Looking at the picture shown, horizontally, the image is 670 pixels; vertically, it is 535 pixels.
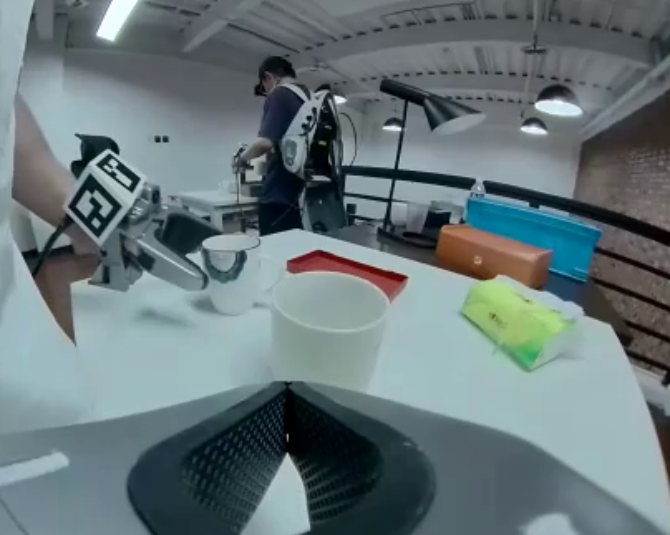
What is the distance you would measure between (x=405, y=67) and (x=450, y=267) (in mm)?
5099

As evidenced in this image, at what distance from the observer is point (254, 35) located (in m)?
2.911

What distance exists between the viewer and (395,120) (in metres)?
5.264

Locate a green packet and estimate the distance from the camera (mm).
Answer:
(514, 322), 285 mm

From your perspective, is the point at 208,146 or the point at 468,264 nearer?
the point at 468,264

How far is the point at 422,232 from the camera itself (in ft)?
2.904

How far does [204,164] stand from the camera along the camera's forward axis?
3.578 m

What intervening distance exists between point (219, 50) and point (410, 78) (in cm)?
364.0

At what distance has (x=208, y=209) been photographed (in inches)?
49.22

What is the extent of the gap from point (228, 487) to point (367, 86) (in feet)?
20.681

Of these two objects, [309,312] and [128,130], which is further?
[128,130]

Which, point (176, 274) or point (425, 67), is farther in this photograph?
point (425, 67)

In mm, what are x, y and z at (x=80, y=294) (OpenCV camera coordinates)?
(-409, 48, 282)

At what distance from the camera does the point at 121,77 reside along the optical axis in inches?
86.84

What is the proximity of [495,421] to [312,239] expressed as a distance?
0.561 m

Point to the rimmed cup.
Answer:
(233,269)

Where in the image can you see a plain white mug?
(327, 328)

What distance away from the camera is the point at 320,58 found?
11.619 feet

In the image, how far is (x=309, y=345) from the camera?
15.7 centimetres

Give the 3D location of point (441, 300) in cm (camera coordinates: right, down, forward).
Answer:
(17.7, 5.4, 41.0)
